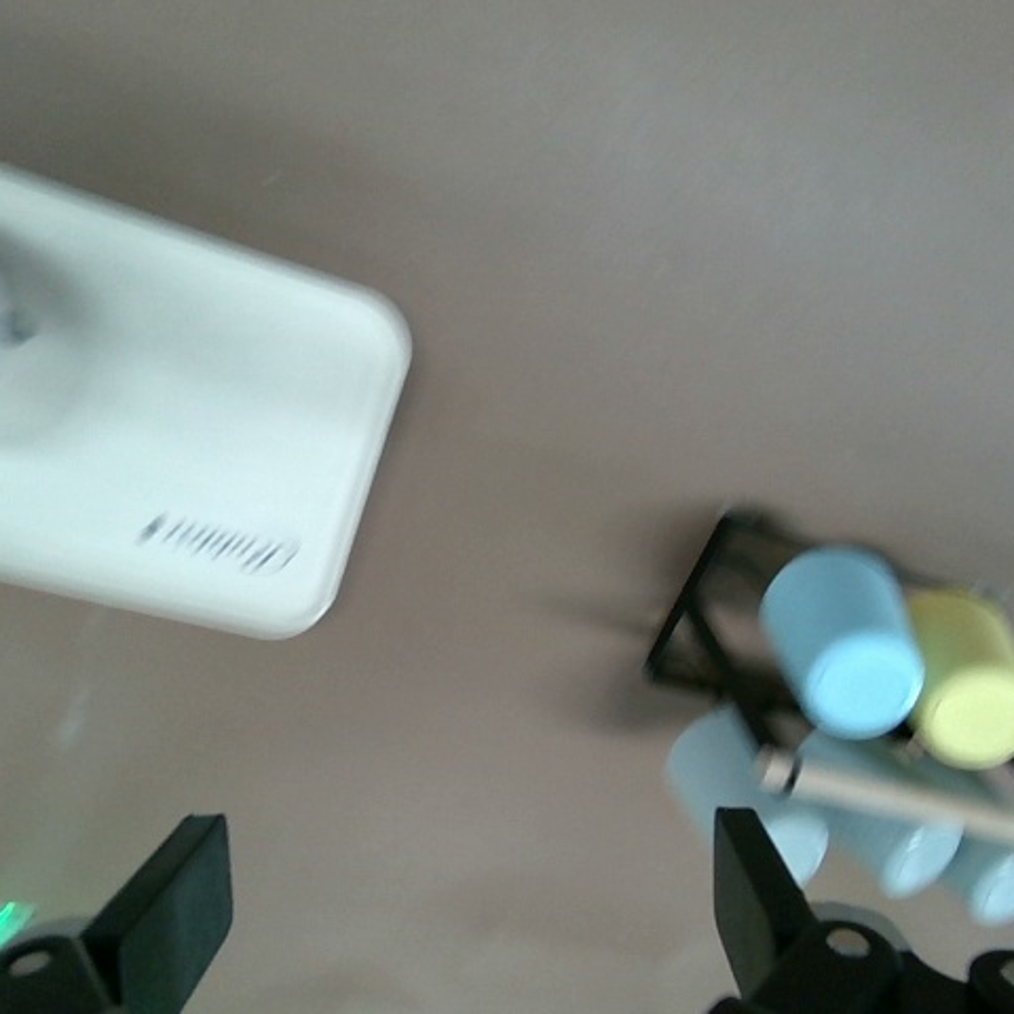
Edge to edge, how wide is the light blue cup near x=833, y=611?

about 6.8 centimeters

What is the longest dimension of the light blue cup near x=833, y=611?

about 9.9 centimeters

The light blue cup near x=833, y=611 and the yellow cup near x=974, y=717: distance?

about 9.7 centimeters

